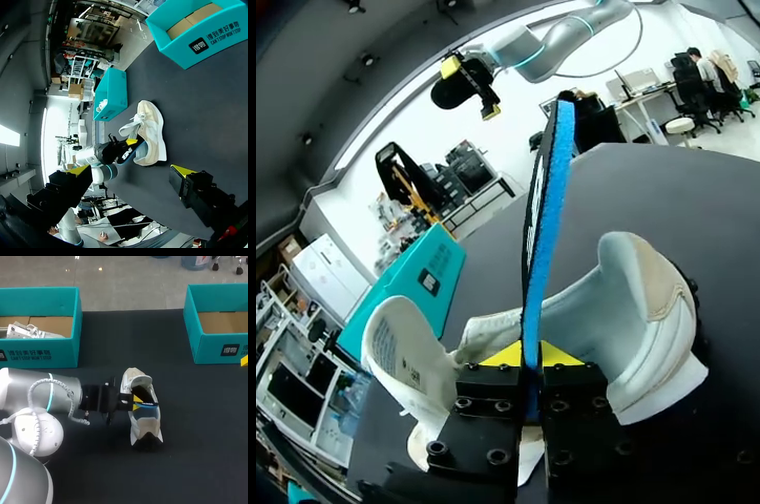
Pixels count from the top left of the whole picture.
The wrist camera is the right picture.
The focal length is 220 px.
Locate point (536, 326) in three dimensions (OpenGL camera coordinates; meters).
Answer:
(0.011, -0.030, -0.086)

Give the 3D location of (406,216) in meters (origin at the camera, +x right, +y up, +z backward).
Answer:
(-1.545, 0.532, -3.097)

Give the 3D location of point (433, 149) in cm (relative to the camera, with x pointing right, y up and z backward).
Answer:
(-107.2, 141.3, -273.7)

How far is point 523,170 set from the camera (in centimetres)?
287.1

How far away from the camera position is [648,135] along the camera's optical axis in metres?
2.268

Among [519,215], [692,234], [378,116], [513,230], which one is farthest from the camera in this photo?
[378,116]

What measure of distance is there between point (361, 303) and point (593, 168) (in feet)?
2.656

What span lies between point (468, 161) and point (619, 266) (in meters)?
2.684

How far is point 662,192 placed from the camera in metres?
0.293

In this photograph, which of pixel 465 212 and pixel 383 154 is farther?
pixel 465 212

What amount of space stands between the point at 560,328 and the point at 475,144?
3.024m

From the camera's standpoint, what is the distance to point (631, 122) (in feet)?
8.343

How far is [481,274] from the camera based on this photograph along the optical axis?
500 mm

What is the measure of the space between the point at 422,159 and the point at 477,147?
81.5cm

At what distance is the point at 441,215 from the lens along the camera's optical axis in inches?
106.80

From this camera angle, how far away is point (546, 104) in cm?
245.3

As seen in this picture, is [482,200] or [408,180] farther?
[482,200]

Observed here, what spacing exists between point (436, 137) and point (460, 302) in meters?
2.929

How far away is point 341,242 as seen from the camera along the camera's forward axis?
2694 mm

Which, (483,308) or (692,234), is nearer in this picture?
(692,234)

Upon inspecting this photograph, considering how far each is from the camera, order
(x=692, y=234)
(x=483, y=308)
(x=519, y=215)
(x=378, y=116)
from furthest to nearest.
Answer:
1. (x=378, y=116)
2. (x=519, y=215)
3. (x=483, y=308)
4. (x=692, y=234)

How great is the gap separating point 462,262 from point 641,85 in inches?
146.47

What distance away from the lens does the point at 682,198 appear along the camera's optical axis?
25.0 cm
